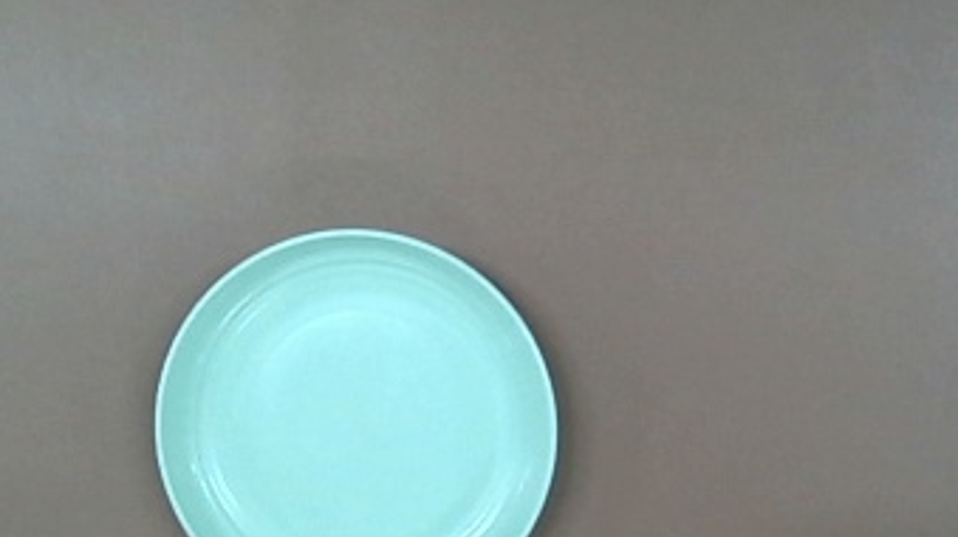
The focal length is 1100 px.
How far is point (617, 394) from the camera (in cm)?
55.6
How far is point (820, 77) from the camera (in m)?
0.53
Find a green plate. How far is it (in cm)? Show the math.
Location: (354, 397)
Endpoints: (156, 428), (555, 428)
Size in pixels = 555 - 156 = 399 px
Physical size ≈ 19.8 cm
Distance = focal length * physical size / size in pixels = 1100 * 19.8 / 399 = 54.6 cm
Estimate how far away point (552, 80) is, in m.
0.54
